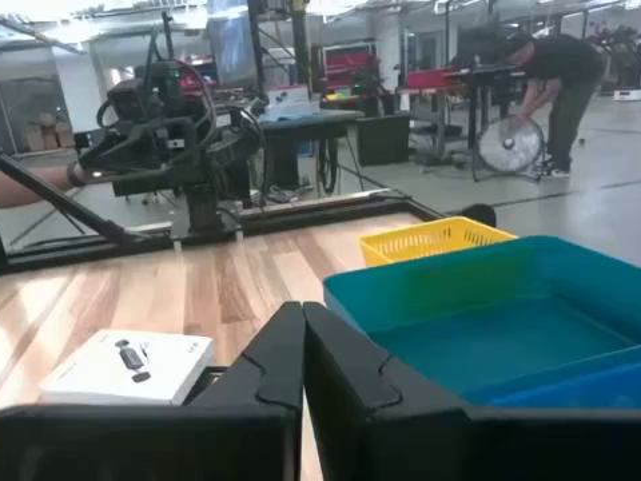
In this picture, the blue bin at pixel (501, 311) is left of the gripper or right? Format: JSON Answer: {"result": "right"}
what's the forward distance to the blue bin at pixel (501, 311) from the fingertips along the gripper's pointing direction
Give it in millimeters. Format: JSON Answer: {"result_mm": 297}
